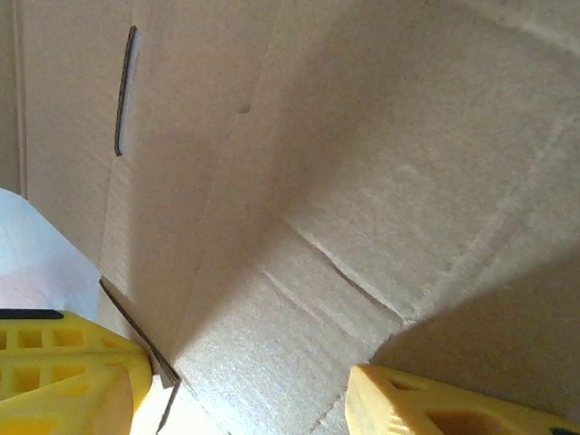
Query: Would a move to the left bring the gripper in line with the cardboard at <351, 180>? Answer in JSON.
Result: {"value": false}
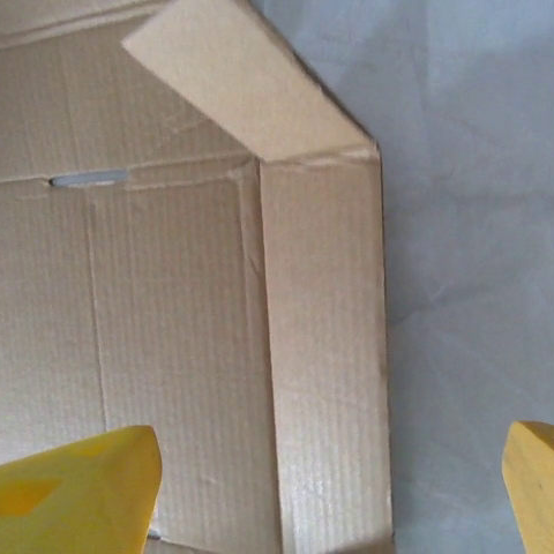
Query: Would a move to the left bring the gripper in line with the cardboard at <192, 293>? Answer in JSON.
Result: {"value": true}
